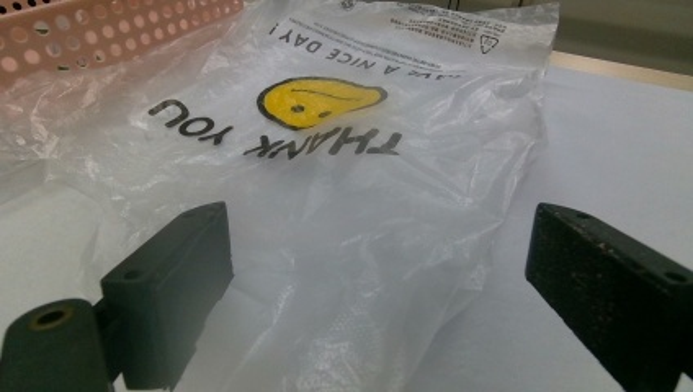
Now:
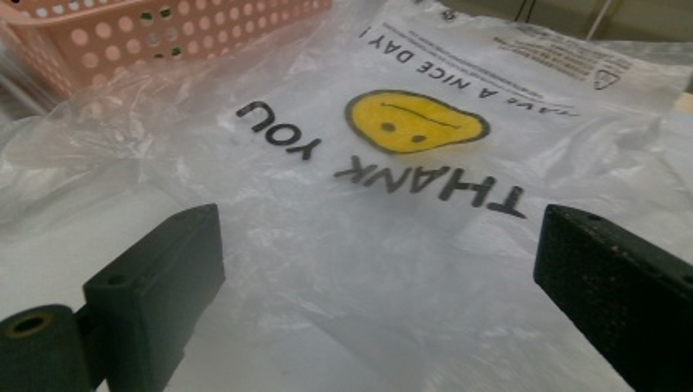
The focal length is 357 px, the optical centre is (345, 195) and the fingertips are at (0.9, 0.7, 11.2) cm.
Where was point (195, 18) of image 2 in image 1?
[97, 27]
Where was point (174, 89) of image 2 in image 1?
[79, 93]
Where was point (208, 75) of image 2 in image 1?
[115, 79]
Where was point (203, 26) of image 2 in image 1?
[107, 35]
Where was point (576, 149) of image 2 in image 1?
[459, 102]
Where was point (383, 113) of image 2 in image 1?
[293, 97]
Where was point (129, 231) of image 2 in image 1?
[34, 224]
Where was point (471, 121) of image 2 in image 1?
[372, 93]
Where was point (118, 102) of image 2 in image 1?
[18, 109]
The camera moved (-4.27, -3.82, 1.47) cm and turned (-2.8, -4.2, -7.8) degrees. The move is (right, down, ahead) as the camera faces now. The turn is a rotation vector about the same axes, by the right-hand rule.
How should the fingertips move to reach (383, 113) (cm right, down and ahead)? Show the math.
In image 1: (293, 97)
Lens distortion: small
Corrected for the turn = (293, 97) rotated by (2.8, 4.2, 7.8) degrees = (334, 74)
Shift in x = 334 - 383 = -49 px
Pixels from centre = 334 - 345 = -11 px
Depth = (focal length * move right - pixels from centre * move ahead) / shift = (357 * (-4.27) - (-11) * 1.47) / (-49) = (-1524.39 - (-16.17)) / (-49) = -1508.22 / (-49) = 30.8 cm
Right of the camera = (x - centre x) * depth / focal length = (383 - 345) * 30.8 / 357 = 3.3 cm
Down from the camera = (y - centre y) * depth / focal length = (113 - 195) * 30.8 / 357 = -7.1 cm
From the fingertips = (right, down, depth) - fingertips = (3.3, -7.1, 30.8) - (0.9, 0.7, 11.2) = (2.4, -7.8, 19.6) cm
Between the fingers? no
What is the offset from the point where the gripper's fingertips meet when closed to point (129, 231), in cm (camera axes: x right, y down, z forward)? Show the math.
In image 1: (34, 224)
Lens distortion: small
Corrected for the turn = (34, 224) rotated by (2.8, 4.2, 7.8) degrees = (77, 167)
Shift in y = 167 - 231 = -64 px
Pixels from centre = 167 - 195 = -28 px
Depth = (focal length * move down - pixels from centre * move ahead) / shift = (357 * (-3.82) - (-28) * 1.47) / (-64) = (-1363.74 - (-41.16)) / (-64) = -1322.58 / (-64) = 20.7 cm
Right of the camera = (x - centre x) * depth / focal length = (129 - 345) * 20.7 / 357 = -12.5 cm
Down from the camera = (y - centre y) * depth / focal length = (231 - 195) * 20.7 / 357 = 2.1 cm
From the fingertips = (right, down, depth) - fingertips = (-12.5, 2.1, 20.7) - (0.9, 0.7, 11.2) = (-13.4, 1.4, 9.5) cm
Between the fingers? no
